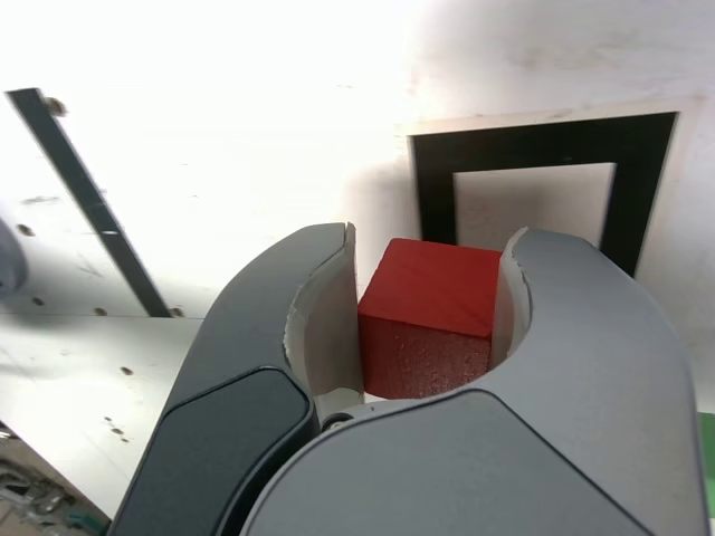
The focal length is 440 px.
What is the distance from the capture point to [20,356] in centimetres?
36.9

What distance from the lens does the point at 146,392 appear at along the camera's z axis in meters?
0.361

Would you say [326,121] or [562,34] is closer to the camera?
[562,34]

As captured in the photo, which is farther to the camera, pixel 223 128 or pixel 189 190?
pixel 189 190

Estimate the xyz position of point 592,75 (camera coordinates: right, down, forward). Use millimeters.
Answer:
(85, -69, 154)

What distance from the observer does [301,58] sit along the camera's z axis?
0.171m

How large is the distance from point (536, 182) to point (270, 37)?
123 mm

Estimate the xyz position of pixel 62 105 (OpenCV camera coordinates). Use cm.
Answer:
(-14.0, -7.8, 20.7)

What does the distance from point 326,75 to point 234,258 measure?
0.383 feet

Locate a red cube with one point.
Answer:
(428,317)

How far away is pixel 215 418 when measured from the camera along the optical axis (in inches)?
2.67

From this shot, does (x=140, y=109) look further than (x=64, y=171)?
No

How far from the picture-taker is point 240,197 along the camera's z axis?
0.218m

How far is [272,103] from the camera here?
0.185 meters

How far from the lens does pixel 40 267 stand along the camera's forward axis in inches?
11.31

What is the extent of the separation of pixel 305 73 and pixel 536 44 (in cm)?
8.7

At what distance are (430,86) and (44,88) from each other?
179 millimetres

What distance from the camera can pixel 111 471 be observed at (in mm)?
495
